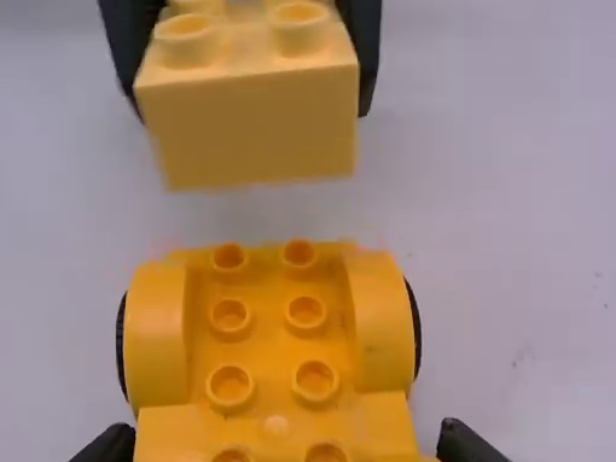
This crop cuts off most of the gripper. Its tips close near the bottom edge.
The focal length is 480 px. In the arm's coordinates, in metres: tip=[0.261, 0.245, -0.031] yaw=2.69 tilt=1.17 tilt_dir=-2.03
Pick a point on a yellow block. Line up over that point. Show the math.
Yellow block: at (247, 82)
Where the gripper would land: (285, 449)
Error right in the picture ≈ -0.005 m
Error up in the picture ≈ 0.027 m
Picture right, in the arm's axes = (cos(yaw), sin(yaw)) = (cos(2.69), sin(2.69)) = (-0.900, 0.436)
Picture up, in the arm's axes = (-sin(yaw), cos(yaw)) = (-0.436, -0.900)
Move = error right × picture right + error up × picture up = -0.005 × (-0.900, 0.436) + 0.027 × (-0.436, -0.900) = (-0.007, -0.026) m
Target = tip + move = (0.261, 0.245) + (-0.007, -0.026) = (0.254, 0.219) m
Length of the move = √((-0.007)² + (-0.026)²) = 0.027 m
Lined up already (within 0.02 m)? 0.027 ≥ 0.02, so no
